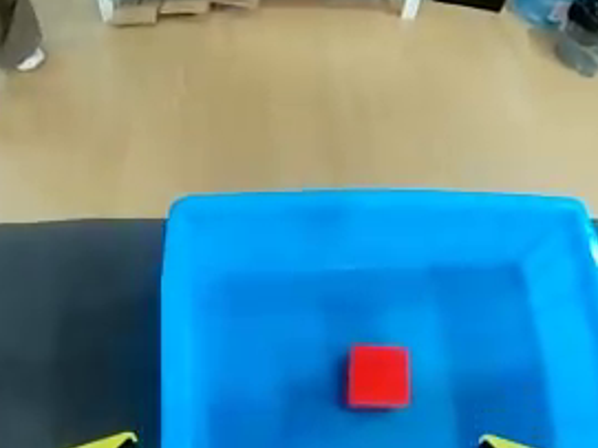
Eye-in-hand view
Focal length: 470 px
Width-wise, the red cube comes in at 3.0 cm.
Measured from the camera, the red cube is 22.0 cm away.
